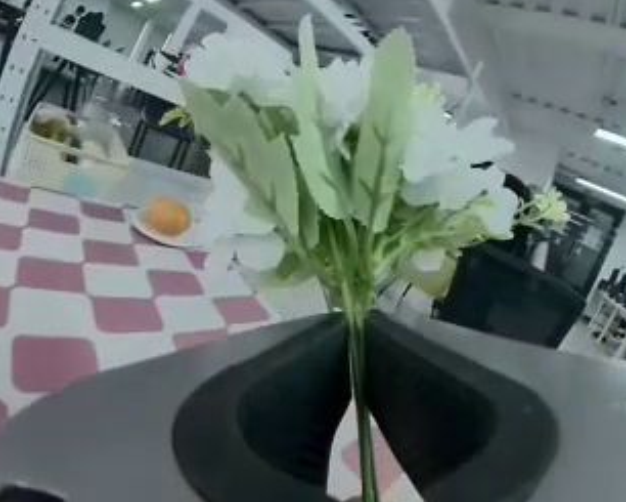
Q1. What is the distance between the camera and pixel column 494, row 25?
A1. 77.2 inches.

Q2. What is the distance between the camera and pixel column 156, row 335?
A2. 14.7 inches.

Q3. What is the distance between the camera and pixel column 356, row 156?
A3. 3.9 inches.

